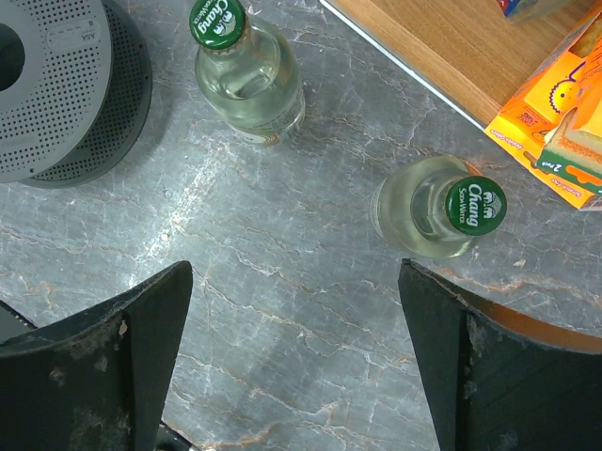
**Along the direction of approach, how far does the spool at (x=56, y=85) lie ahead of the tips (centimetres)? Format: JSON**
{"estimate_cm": 19}

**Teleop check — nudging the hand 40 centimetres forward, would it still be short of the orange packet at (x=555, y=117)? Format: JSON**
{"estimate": false}

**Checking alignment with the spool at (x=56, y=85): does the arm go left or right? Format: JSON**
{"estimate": "left"}

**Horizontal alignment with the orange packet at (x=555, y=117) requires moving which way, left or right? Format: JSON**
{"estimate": "right"}

